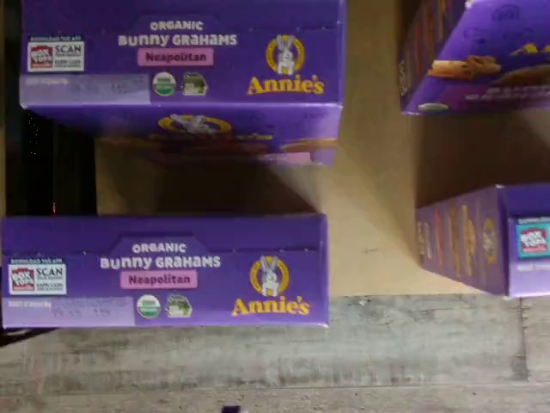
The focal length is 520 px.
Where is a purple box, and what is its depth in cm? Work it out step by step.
Pixel: (104, 271)
Edges: (164, 217), (165, 325)
Span in the image = sqrt((165 - 164)^2 + (325 - 217)^2) = 108 px
Actual span: about 4.4 cm
Depth = focal length * actual span / span in the image = 520 * 4.4 / 108 = 21.2 cm
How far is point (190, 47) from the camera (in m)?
0.216
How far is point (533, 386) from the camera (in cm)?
45.3
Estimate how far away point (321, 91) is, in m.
0.211
